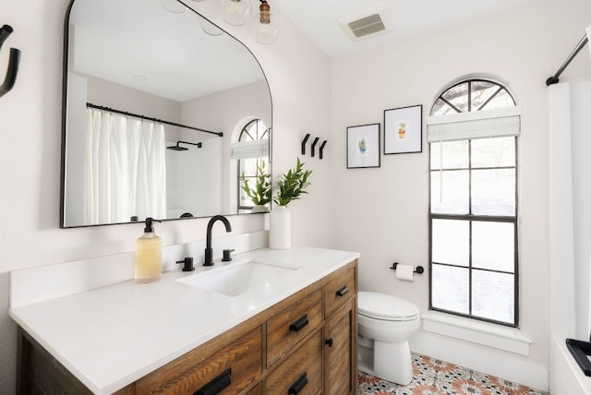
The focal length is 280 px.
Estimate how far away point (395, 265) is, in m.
2.211
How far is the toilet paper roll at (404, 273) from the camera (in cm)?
222.5
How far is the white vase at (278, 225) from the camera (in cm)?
175.1
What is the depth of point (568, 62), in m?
1.633
